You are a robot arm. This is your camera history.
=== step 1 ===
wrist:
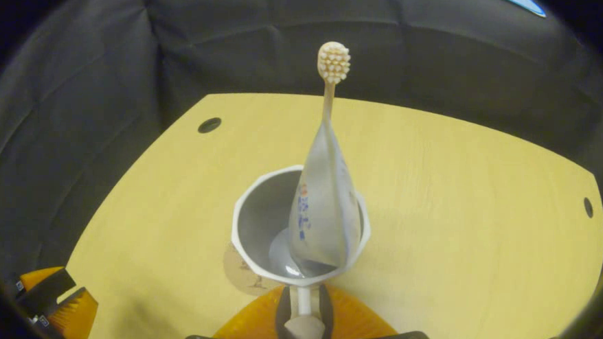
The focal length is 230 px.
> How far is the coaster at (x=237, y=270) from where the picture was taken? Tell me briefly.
Depth: 21.2 centimeters.
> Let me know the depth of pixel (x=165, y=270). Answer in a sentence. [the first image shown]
Pixel (x=165, y=270) sits about 21.9 centimeters away.
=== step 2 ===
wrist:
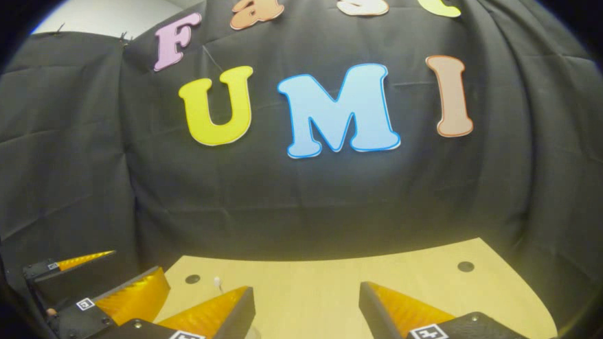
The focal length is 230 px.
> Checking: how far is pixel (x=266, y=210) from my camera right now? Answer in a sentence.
It's 72.9 centimeters away.
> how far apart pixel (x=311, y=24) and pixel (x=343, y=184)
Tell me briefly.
About 67.3 centimeters apart.
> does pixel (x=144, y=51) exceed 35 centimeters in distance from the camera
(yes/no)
Yes.
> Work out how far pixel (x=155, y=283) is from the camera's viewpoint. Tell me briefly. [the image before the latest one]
Around 20.4 centimeters.
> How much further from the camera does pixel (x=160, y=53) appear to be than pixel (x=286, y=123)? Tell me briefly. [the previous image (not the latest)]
Just about 15.6 centimeters.
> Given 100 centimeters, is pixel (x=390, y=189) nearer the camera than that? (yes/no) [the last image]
Yes.
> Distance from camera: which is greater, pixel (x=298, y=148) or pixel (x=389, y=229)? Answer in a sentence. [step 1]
Pixel (x=298, y=148) is farther.
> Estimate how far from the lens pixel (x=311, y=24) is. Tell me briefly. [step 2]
About 64.7 centimeters from the camera.
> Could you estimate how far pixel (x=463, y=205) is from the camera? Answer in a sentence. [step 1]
That's 23.0 centimeters.
